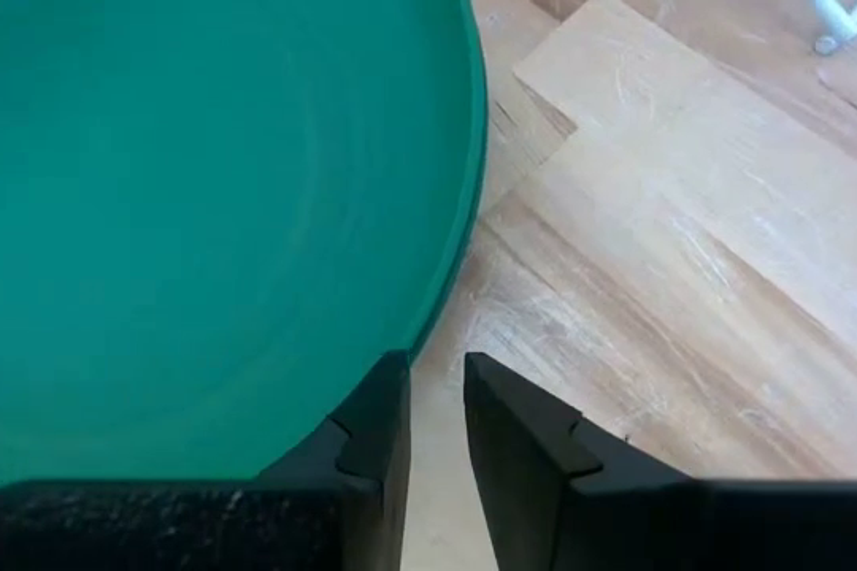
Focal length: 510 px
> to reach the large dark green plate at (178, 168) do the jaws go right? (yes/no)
no
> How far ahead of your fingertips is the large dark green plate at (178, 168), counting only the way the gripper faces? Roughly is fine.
8 cm
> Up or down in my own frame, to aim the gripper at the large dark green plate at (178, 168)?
up
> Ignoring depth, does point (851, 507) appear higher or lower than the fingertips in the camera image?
lower
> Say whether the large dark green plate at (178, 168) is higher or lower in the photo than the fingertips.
higher
